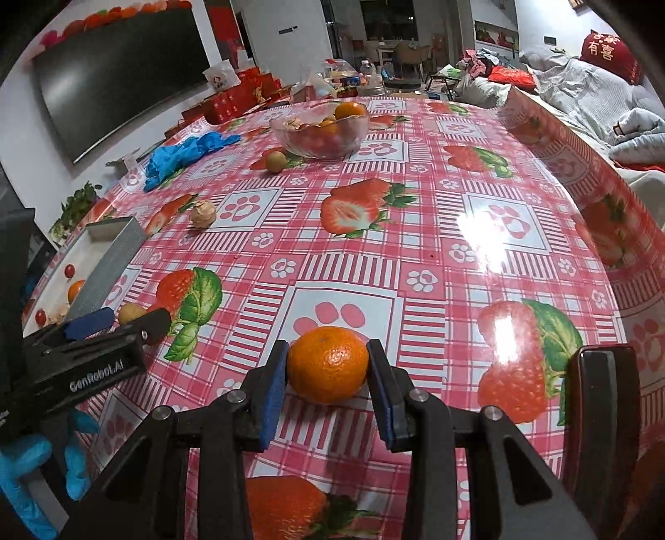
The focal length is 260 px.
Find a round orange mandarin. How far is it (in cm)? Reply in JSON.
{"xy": [327, 364], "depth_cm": 9.7}
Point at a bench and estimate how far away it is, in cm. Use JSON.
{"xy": [447, 81], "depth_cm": 145.9}
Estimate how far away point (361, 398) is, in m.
0.12
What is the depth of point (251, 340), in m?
0.15
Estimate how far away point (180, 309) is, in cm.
17.7
